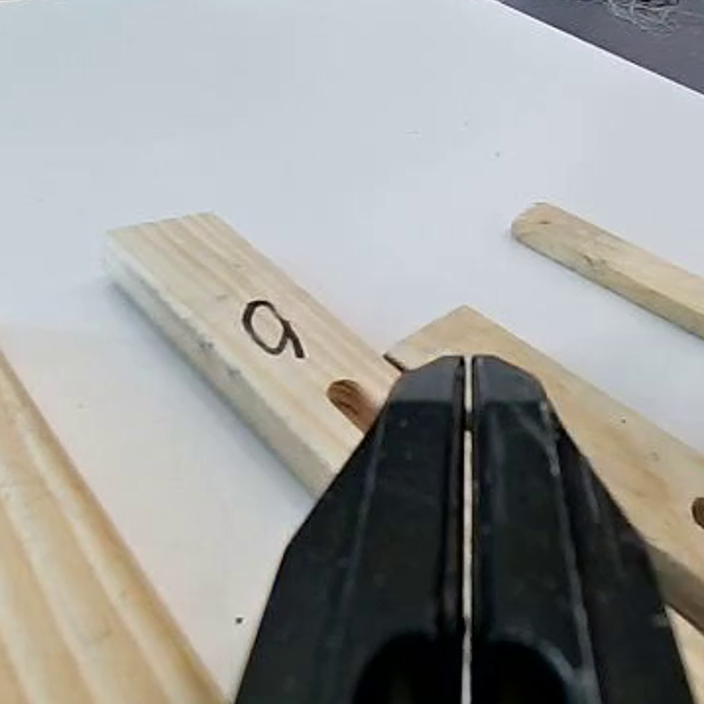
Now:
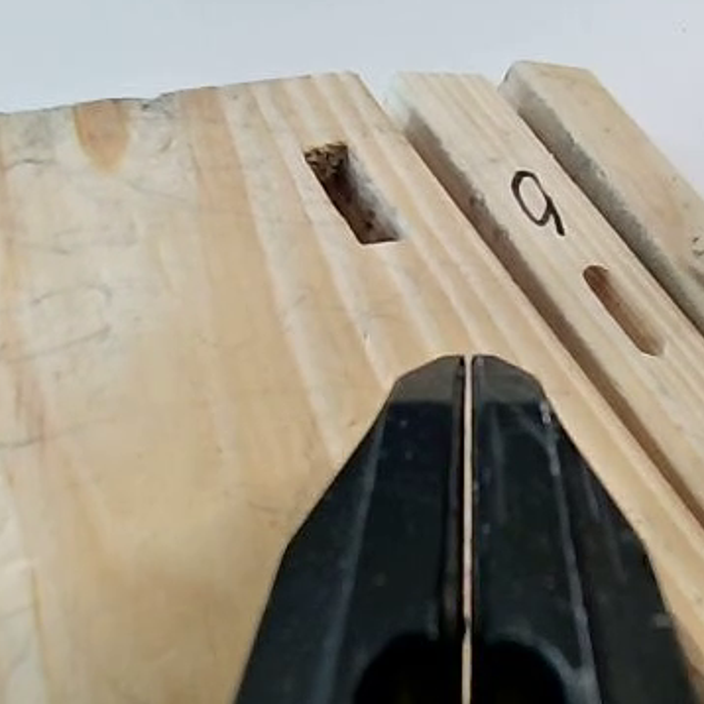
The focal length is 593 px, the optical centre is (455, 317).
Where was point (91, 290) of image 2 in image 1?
out of view
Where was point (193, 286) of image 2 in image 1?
out of view
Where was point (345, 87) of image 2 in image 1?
out of view
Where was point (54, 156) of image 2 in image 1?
out of view
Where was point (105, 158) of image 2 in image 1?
out of view
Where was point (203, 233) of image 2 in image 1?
out of view
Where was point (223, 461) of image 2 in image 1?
out of view
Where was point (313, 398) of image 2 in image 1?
out of view
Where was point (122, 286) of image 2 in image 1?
out of view
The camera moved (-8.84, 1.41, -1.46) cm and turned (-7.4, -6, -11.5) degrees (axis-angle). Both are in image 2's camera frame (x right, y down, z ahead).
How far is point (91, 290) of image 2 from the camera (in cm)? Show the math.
Same point in image 1: out of view, so can't triangulate
Estimated depth ≈ 12.4 cm
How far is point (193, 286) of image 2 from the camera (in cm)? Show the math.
Same point in image 1: out of view, so can't triangulate
Estimated depth ≈ 13.1 cm
